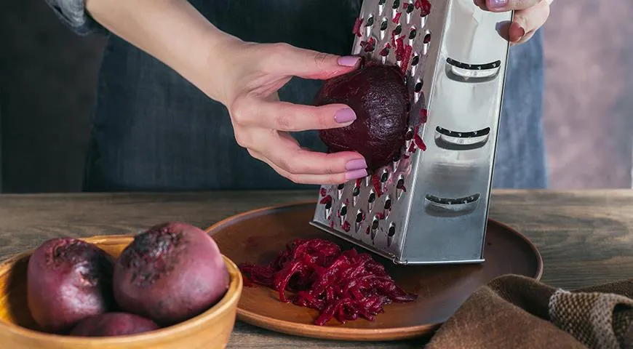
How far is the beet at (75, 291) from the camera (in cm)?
86.1
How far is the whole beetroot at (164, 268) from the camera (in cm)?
85.4
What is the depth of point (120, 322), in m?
0.843
